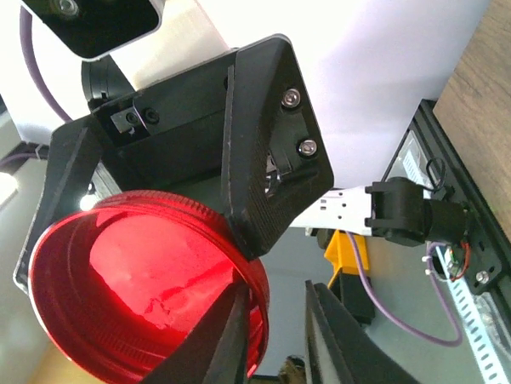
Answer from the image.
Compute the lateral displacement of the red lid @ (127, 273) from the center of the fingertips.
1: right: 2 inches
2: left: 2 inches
2

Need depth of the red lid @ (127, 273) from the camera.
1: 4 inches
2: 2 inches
1

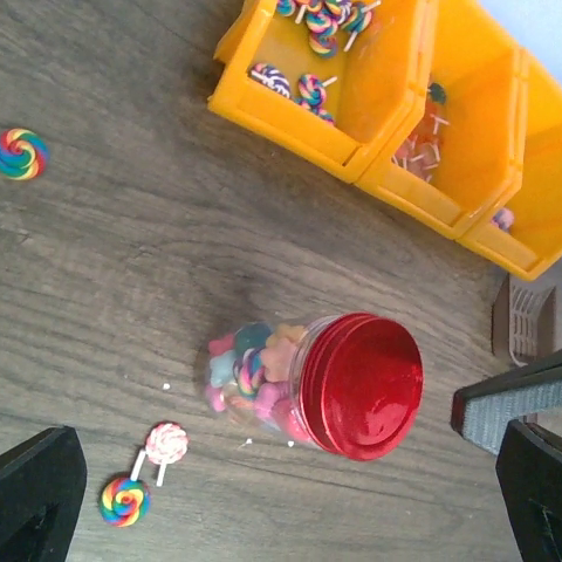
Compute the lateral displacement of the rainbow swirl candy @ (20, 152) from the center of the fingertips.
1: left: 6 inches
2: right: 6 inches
1

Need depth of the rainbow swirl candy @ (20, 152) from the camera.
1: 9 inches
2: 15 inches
1

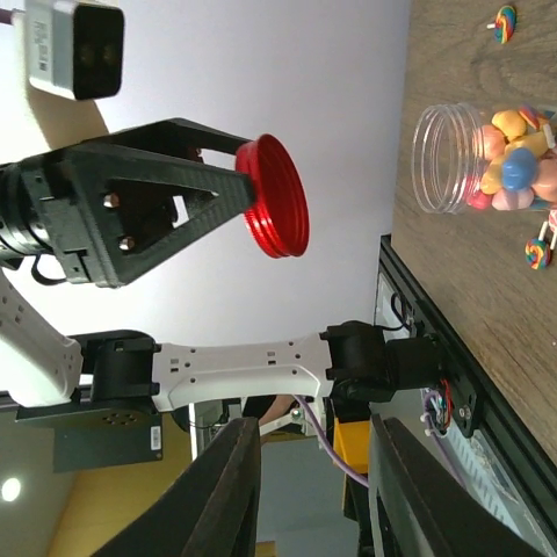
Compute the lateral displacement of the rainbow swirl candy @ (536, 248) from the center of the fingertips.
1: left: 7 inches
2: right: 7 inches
2

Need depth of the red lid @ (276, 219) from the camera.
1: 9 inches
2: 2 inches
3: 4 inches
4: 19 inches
1

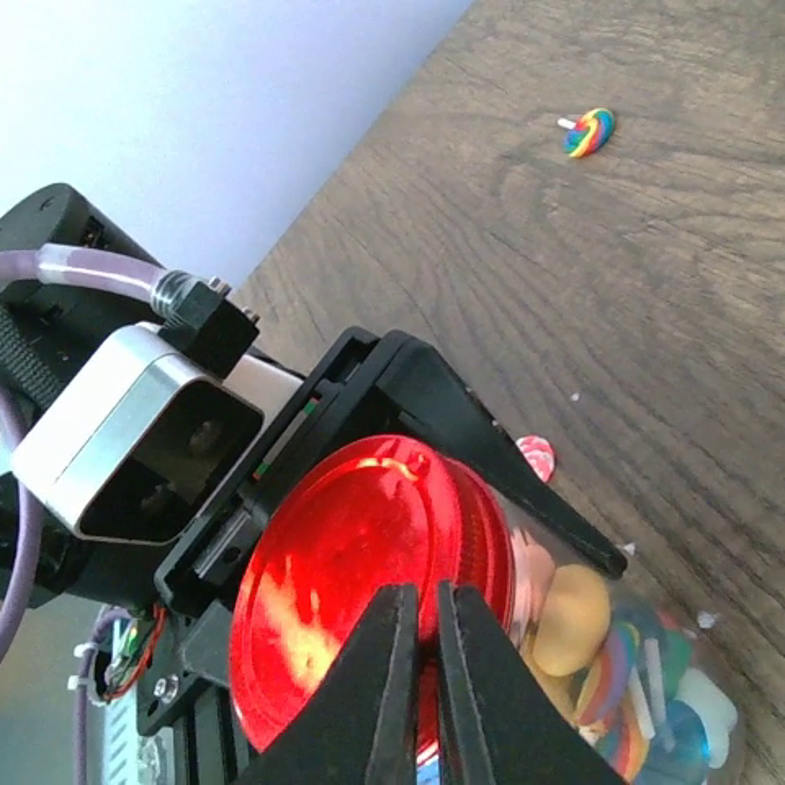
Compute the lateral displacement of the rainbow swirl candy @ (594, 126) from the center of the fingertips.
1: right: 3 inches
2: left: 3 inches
1

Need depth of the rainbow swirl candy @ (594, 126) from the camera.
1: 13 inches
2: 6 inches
1

